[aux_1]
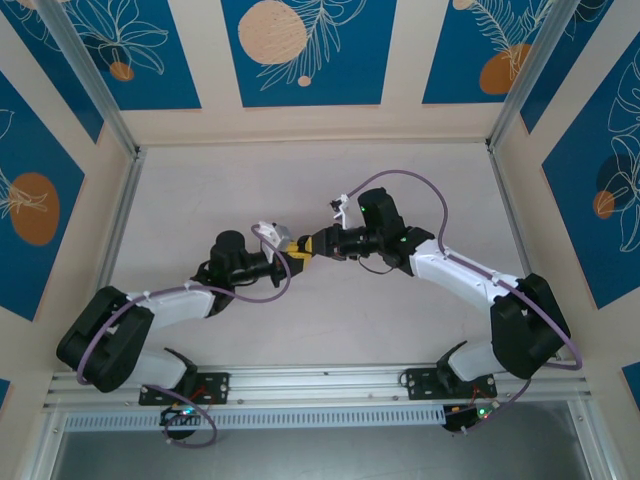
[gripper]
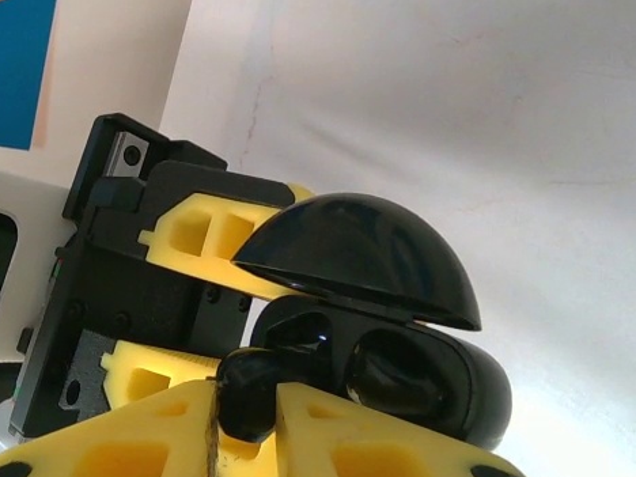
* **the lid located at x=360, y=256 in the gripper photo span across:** 1.7 cm
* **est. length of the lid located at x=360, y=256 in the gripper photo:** 3.6 cm
